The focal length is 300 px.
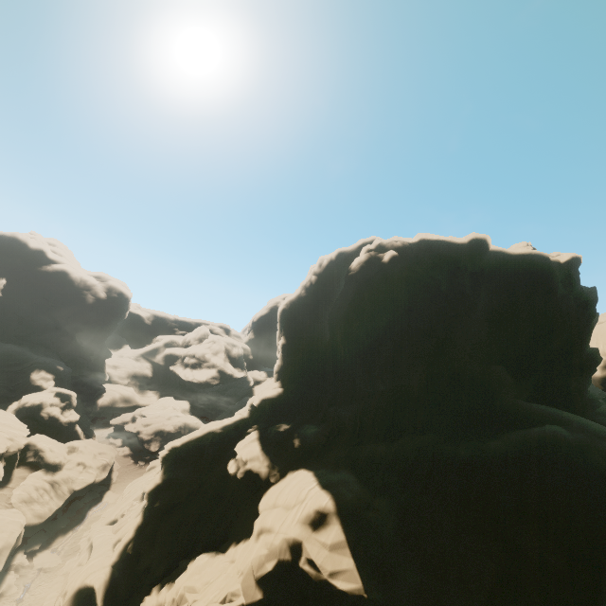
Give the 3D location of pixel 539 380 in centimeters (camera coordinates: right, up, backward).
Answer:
(2421, -791, -3105)

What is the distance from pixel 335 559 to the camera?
64.2ft

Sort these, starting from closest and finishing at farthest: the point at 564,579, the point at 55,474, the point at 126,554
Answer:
the point at 564,579, the point at 126,554, the point at 55,474

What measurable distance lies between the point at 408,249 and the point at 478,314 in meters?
10.5

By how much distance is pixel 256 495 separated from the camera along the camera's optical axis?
2642cm

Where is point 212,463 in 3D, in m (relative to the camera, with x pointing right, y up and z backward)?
(-9.12, -16.19, -30.56)

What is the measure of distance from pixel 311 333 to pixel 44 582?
37786 mm

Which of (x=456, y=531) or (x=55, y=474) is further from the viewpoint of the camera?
(x=55, y=474)

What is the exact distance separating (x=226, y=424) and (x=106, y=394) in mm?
59965

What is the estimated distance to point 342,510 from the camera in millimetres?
22047

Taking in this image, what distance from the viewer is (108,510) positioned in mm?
42344

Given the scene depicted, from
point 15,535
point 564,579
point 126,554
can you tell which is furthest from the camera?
point 15,535

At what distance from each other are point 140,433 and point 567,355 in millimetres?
69051

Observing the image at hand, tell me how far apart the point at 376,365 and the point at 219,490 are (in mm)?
19541

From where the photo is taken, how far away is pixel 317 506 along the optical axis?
22.3m

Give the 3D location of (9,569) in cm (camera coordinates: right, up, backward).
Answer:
(-2988, -2717, -3089)

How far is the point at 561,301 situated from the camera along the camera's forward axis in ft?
104

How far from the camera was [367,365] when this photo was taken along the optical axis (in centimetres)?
3241

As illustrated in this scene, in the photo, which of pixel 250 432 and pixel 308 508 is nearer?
pixel 308 508

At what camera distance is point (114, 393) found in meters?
77.1

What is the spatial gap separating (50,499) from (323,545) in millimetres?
38450

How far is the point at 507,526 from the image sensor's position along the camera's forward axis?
21328mm

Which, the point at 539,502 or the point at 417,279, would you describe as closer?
the point at 539,502
